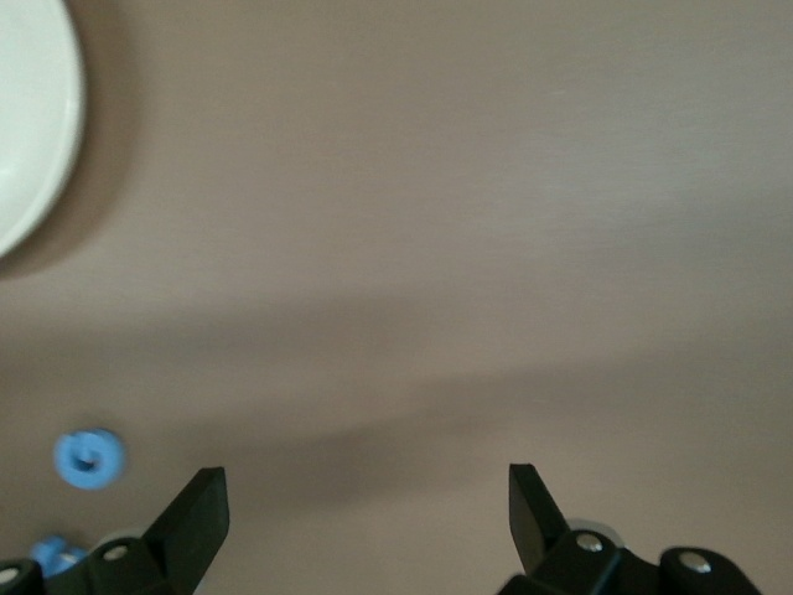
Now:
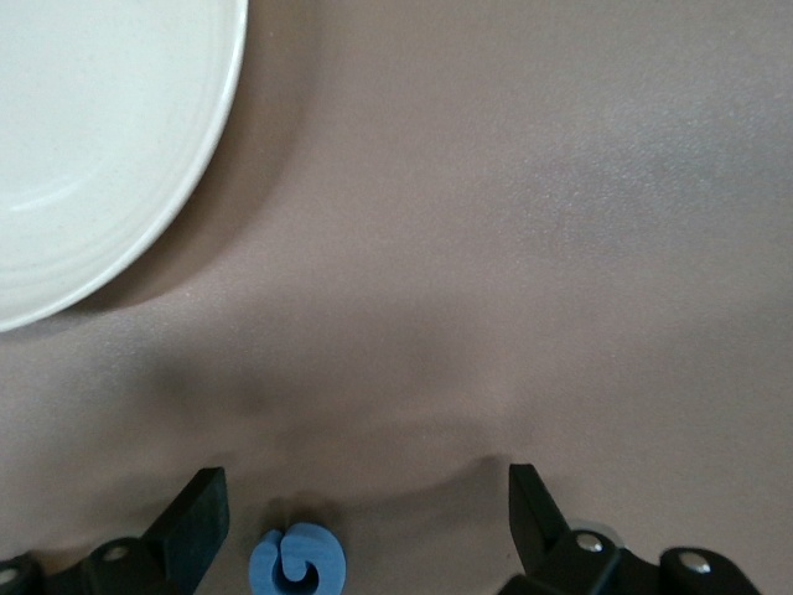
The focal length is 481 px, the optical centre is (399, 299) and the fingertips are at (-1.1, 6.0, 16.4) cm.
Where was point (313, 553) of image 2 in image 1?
[99, 446]
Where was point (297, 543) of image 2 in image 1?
[91, 439]
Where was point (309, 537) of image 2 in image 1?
[98, 436]
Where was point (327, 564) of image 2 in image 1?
[107, 453]
